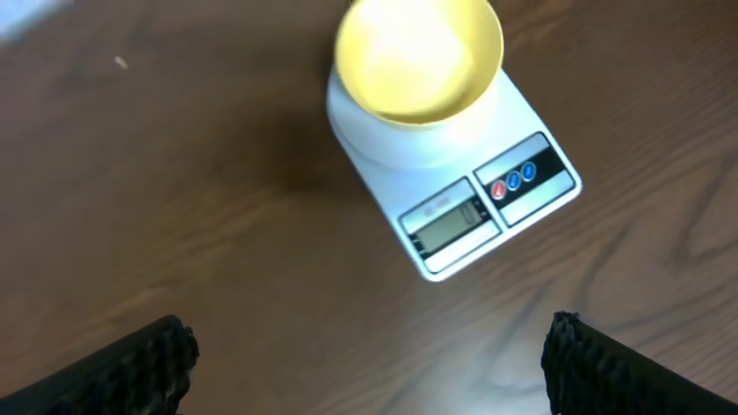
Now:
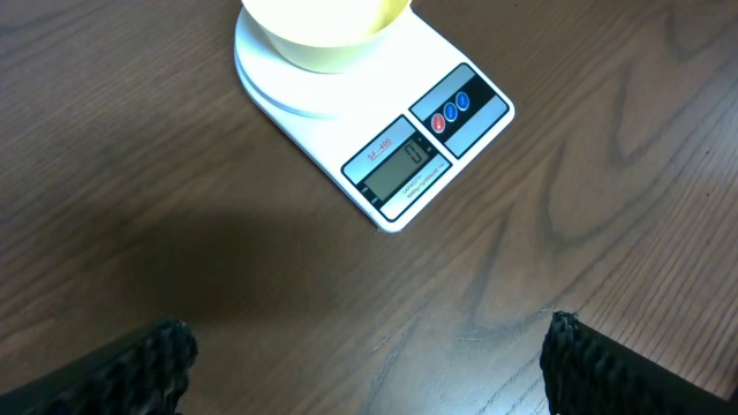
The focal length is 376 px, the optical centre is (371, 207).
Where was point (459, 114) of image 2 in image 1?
[522, 184]
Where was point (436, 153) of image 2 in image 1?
[489, 219]
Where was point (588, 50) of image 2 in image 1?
[690, 128]
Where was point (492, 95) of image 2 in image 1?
[561, 169]
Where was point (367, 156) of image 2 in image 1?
[423, 210]
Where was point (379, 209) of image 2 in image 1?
[425, 260]
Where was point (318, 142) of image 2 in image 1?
[385, 190]
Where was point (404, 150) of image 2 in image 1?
[459, 210]
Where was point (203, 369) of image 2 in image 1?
[263, 353]
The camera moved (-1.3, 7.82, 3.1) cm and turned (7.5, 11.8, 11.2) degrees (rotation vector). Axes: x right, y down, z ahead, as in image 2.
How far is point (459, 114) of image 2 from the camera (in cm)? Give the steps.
Same point in image 1: (522, 184)
Lens distortion: small
Without the rotation = (522, 184) rotated by (-7.5, -11.8, -11.2) degrees = (436, 213)
Disparity in y = 213 − 114 = 99 px
Pixels from centre = 213 − 207 = 6 px
Depth = (focal length × move down − pixels from centre × move ahead) ÷ disparity = (376 × 7.82 − 6 × 3.1) ÷ 99 = (2940.32 − 18.6) ÷ 99 = 2921.72 ÷ 99 = 29.5 cm
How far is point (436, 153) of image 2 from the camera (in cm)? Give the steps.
Same point in image 1: (489, 219)
Lens distortion: small
Without the rotation = (489, 219) rotated by (-7.5, -11.8, -11.2) degrees = (414, 252)
Disparity in y = 252 − 153 = 99 px
Pixels from centre = 252 − 207 = 45 px
Depth = (focal length × move down − pixels from centre × move ahead) ÷ disparity = (376 × 7.82 − 45 × 3.1) ÷ 99 = (2940.32 − 139.5) ÷ 99 = 2800.82 ÷ 99 = 28.3 cm
